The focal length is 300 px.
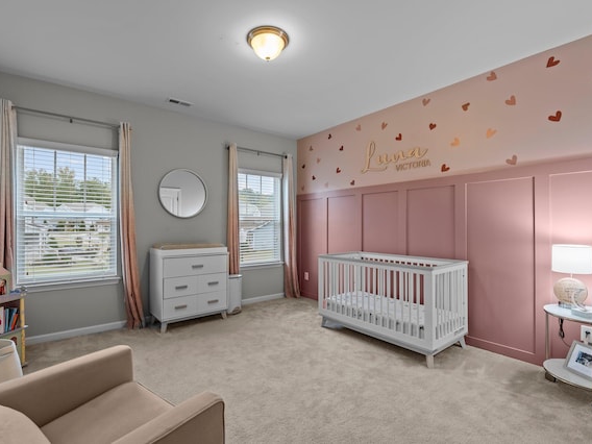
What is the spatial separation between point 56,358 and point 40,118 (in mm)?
2217

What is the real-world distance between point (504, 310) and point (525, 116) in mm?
1670

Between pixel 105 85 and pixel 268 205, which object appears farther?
pixel 268 205

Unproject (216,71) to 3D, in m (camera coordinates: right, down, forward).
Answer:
(-0.73, -1.36, 2.73)

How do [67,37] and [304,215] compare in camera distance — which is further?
[304,215]

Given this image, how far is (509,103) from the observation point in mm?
2692

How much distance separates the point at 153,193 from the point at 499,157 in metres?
3.59

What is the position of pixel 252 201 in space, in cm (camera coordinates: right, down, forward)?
(-65, -30, 449)

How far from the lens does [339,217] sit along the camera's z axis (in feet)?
14.1

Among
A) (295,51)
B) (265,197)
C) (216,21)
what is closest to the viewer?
(216,21)

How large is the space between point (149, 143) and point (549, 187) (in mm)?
3922

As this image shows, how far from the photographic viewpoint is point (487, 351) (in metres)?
2.79

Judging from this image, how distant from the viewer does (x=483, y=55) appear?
252cm

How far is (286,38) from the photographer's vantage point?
2.22 m

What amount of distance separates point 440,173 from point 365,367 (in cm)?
206

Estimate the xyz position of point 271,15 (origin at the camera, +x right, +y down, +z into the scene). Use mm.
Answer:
(-166, -1374, 2011)

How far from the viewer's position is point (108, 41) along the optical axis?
2.26 meters

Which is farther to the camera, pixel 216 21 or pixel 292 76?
pixel 292 76

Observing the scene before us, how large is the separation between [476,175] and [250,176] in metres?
2.84

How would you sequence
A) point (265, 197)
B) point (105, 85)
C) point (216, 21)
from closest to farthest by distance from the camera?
point (216, 21)
point (105, 85)
point (265, 197)

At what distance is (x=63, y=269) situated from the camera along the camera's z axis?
2988 mm

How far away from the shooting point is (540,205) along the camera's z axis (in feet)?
8.32

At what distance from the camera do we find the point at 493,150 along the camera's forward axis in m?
2.80
